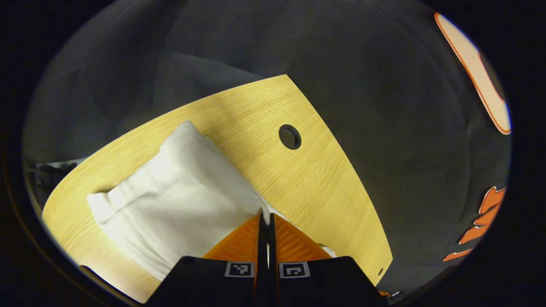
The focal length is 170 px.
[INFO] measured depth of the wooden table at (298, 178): 296 millimetres
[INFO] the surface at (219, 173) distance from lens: 185 millimetres
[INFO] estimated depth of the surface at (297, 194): 284 millimetres
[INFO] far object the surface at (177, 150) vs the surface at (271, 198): The surface at (271, 198)
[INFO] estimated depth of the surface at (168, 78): 326 millimetres
